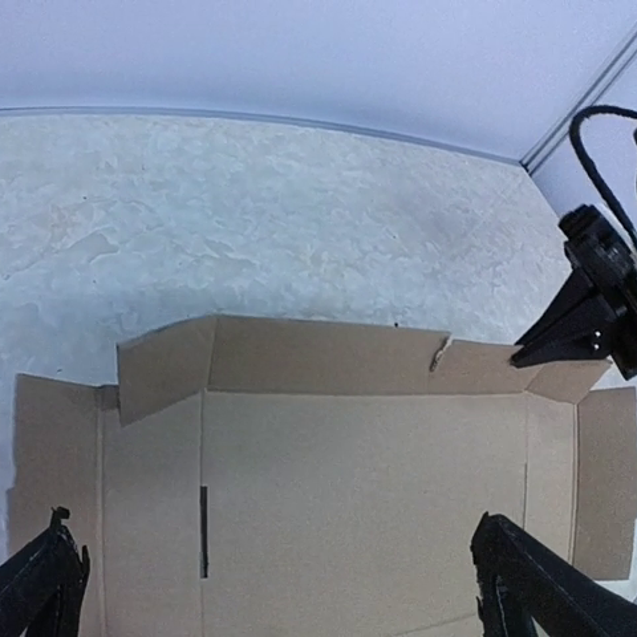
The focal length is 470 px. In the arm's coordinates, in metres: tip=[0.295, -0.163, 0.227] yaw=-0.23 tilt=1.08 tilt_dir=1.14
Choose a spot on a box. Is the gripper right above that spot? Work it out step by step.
Box: at (279, 478)
Going straight down, the gripper lands at: (164, 576)
Error right in the picture ≈ 0.067 m
Error up in the picture ≈ 0.064 m
Picture right, in the arm's axes = (cos(yaw), sin(yaw)) = (cos(-0.23), sin(-0.23)) = (0.974, -0.228)
Picture up, in the arm's axes = (-sin(yaw), cos(yaw)) = (0.228, 0.974)
Move = error right × picture right + error up × picture up = 0.067 × (0.974, -0.228) + 0.064 × (0.228, 0.974) = (0.080, 0.047) m
Target = tip + move = (0.295, -0.163) + (0.080, 0.047) = (0.375, -0.116) m
Distance to move = √(0.080² + 0.047²) = 0.093 m
Lined up (within 0.02 m)? 0.093 ≥ 0.02, so no
